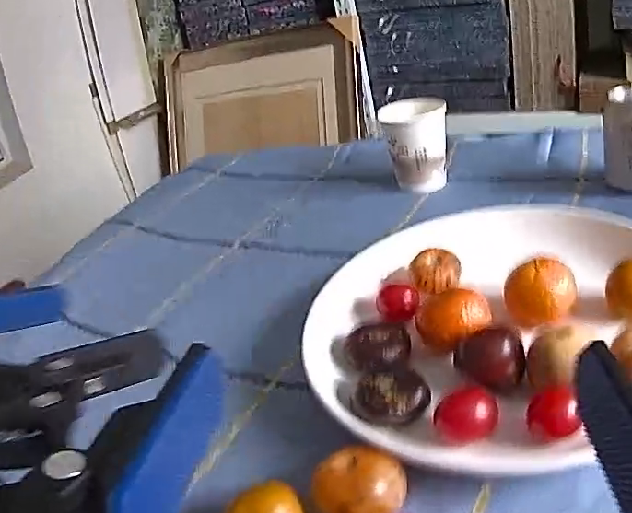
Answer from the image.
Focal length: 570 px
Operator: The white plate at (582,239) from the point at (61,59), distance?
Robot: Estimated: 149.4 cm.
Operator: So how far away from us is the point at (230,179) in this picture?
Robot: The camera is 74.6 cm from the point at (230,179).
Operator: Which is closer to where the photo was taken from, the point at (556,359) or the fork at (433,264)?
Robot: I can't answer that: there isn't a fork in the photo.
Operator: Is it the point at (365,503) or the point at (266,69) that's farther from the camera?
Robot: the point at (266,69)
